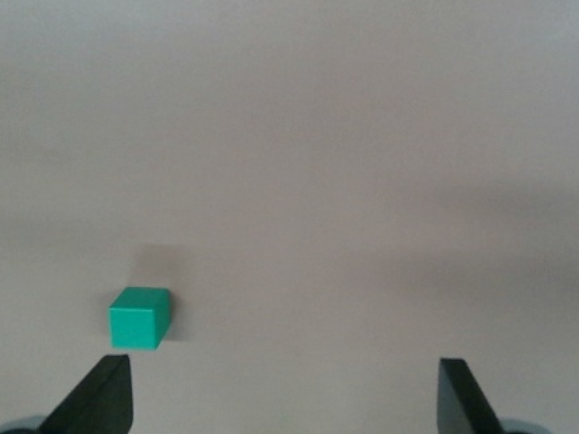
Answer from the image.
Edge to edge, how wide is the green cube at pixel <140, 313>? Tell me briefly. About 6.4 centimetres across.
